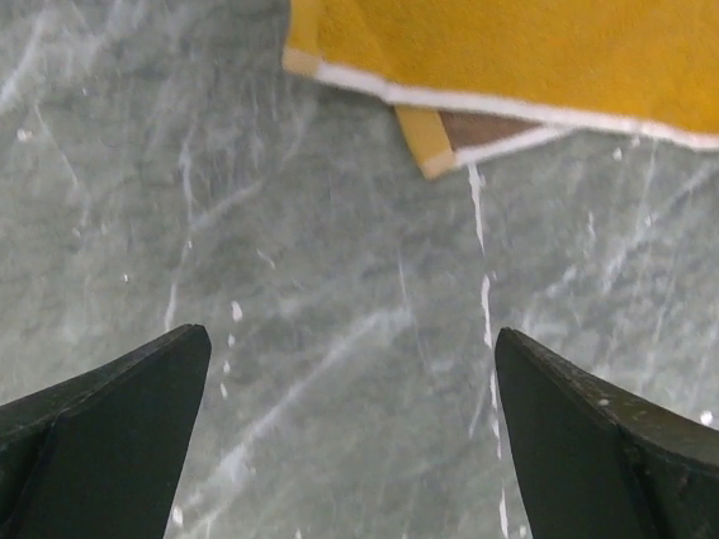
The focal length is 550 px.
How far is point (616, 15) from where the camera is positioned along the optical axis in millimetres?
213

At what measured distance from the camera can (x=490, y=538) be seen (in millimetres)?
247

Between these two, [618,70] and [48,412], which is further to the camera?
[618,70]

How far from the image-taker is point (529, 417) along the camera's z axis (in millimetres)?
119

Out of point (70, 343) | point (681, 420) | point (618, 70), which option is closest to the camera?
point (681, 420)

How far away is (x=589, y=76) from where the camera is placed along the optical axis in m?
0.21

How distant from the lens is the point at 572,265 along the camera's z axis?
0.24 meters

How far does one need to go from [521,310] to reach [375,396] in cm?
7.2

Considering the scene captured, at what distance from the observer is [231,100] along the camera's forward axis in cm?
19.2

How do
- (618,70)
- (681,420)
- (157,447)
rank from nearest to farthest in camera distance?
(681,420), (157,447), (618,70)

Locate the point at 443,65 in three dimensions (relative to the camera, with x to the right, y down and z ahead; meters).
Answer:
(0.030, -0.074, 0.198)

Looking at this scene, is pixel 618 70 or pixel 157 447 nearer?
pixel 157 447

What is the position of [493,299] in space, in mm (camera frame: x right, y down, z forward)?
(57, 13, 229)

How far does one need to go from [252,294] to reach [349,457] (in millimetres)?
78

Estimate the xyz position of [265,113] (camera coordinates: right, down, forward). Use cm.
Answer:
(-3.3, -5.5, 19.5)

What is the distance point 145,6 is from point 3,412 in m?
0.14

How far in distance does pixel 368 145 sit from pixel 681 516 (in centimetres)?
16.7

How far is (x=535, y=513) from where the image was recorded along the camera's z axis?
11.4cm

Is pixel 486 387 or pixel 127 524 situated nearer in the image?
pixel 127 524

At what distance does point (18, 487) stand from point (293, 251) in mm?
139

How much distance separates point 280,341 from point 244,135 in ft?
0.25

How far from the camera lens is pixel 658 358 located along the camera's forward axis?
256mm

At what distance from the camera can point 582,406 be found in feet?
0.30
